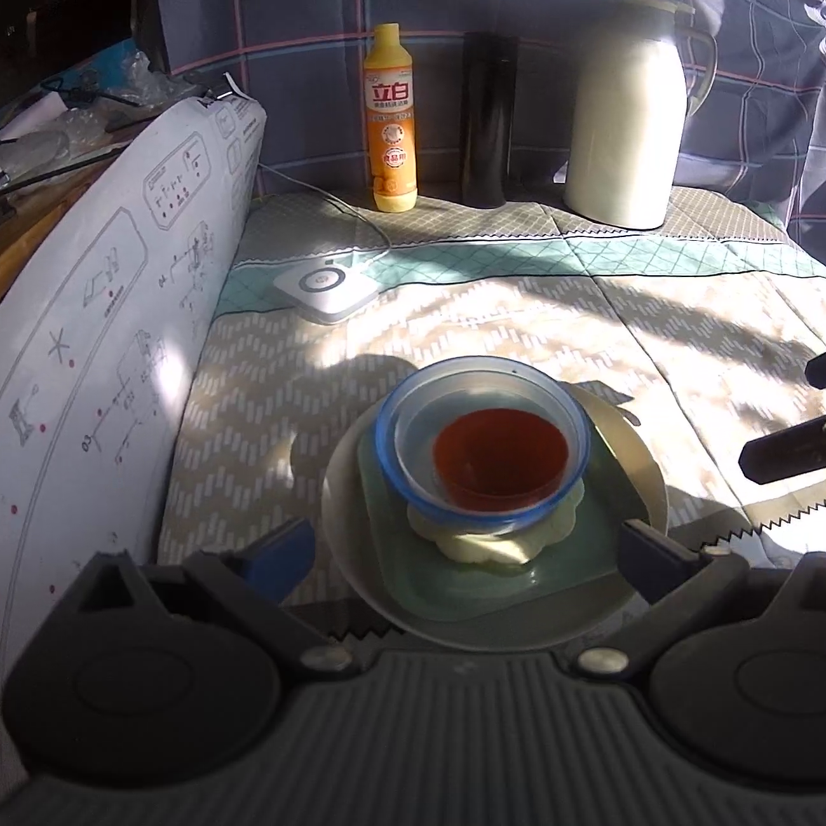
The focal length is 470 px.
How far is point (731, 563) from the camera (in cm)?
8.5
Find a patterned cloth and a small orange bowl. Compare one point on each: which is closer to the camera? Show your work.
Patterned cloth: at (777, 133), depth: about 61.2 cm
Small orange bowl: at (498, 460), depth: about 24.3 cm
Comparison: 24.3 < 61.2
Closer: small orange bowl
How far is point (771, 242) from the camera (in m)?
0.565
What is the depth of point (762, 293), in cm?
45.3
